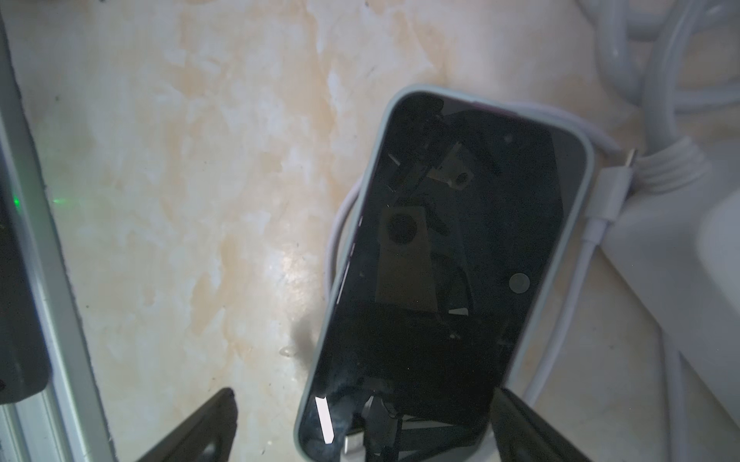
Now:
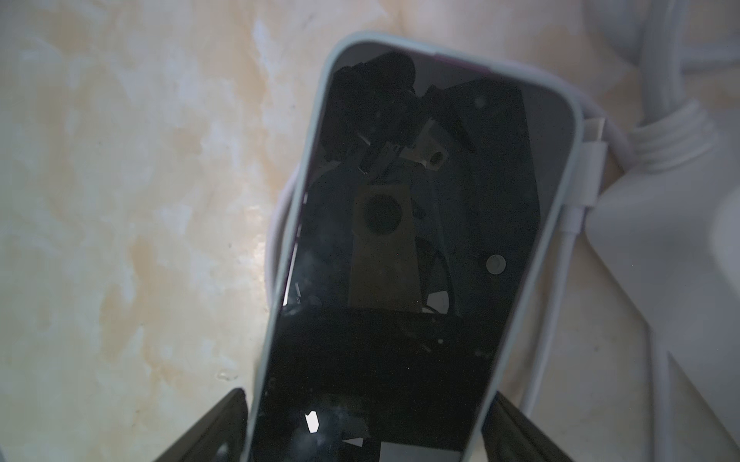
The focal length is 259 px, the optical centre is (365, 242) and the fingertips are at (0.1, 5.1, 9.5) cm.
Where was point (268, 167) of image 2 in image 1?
[332, 183]
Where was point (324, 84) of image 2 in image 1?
[383, 129]
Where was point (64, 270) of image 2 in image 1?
[168, 260]
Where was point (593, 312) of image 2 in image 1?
[608, 313]
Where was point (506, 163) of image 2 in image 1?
[531, 184]
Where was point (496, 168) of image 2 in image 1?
[522, 188]
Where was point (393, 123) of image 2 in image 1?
[423, 146]
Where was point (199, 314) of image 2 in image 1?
[269, 300]
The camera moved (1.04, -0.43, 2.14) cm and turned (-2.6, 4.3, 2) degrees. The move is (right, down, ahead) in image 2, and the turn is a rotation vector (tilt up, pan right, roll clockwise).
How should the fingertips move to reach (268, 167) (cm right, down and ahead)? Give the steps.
In image 1: (332, 183)
Lens distortion: small
Without the rotation = (332, 183) rotated by (2.6, -4.3, -2) degrees = (309, 171)
Shift in x = 309 - 268 = 41 px
Pixels from centre = 309 - 365 = -56 px
Depth = (focal length * move right - pixels from centre * move ahead) / shift = (259 * 1.04 - (-56) * 2.14) / 41 = (269.36 - (-119.84)) / 41 = 389.2 / 41 = 9.5 cm
Right of the camera ≈ -3.6 cm
Down from the camera ≈ -2.6 cm
Offset = (right, down, depth) - fingertips = (-3.6, -2.6, 9.5) - (0.1, 5.1, 9.5) = (-3.7, -7.7, 0.0) cm
Between the fingers? no
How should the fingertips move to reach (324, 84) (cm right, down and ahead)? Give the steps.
In image 1: (383, 129)
Lens distortion: small
Without the rotation = (383, 129) rotated by (2.6, -4.3, -2) degrees = (359, 115)
Shift in x = 359 - 324 = 35 px
Pixels from centre = 359 - 365 = -6 px
Depth = (focal length * move right - pixels from centre * move ahead) / shift = (259 * 1.04 - (-6) * 2.14) / 35 = (269.36 - (-12.84)) / 35 = 282.2 / 35 = 8.1 cm
Right of the camera ≈ -1.3 cm
Down from the camera ≈ -4.6 cm
Offset = (right, down, depth) - fingertips = (-1.3, -4.6, 8.1) - (0.1, 5.1, 9.5) = (-1.4, -9.7, -1.4) cm
Between the fingers? no
